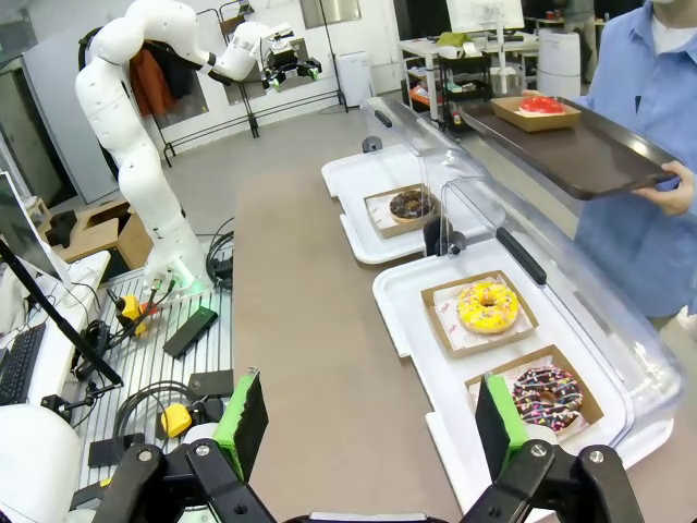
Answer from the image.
What's farther from the viewpoint: the table @ (316, 328) or the surface at (212, 208)?
My answer is the surface at (212, 208).
Give the 3D distance separating the surface at (164, 145) and the table @ (316, 328).
Somewhere around 4126 millimetres.
How much depth separates the sprinkled donut @ (546, 396) from the surface at (338, 81)?
Close to 3480 millimetres.
What distance is there between the sprinkled donut @ (546, 396) and the yellow donut @ (487, 306)?
The distance is about 172 millimetres.
Camera-to-yellow donut @ (487, 306) range?
562 millimetres or so.
